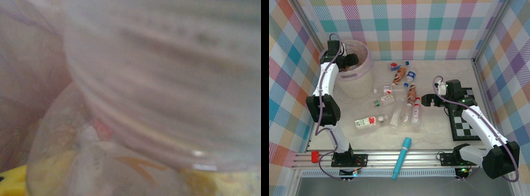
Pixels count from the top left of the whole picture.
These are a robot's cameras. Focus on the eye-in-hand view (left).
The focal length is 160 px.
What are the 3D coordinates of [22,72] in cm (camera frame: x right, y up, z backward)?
(-9.6, 2.4, -14.4)

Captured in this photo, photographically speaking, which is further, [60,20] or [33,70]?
[33,70]

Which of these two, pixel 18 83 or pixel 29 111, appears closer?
pixel 18 83

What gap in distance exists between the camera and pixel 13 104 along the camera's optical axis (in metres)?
0.170

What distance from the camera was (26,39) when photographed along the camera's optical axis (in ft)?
0.390

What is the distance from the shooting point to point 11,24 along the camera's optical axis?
0.103m

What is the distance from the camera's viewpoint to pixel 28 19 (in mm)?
107

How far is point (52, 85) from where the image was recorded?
0.195 metres

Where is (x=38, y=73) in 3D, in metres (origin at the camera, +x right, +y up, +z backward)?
(-0.090, 0.025, -0.160)

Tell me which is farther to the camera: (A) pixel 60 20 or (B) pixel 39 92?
(B) pixel 39 92

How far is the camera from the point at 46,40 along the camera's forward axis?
0.425 feet

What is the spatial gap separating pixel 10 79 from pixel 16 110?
6.1 cm

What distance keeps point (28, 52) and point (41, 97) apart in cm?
8.6

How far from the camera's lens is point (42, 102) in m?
0.218

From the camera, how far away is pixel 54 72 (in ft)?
0.574

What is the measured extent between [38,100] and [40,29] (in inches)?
4.51

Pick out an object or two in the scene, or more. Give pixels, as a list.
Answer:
- clear bottle (163,81)

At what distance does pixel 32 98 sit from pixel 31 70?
0.177 ft
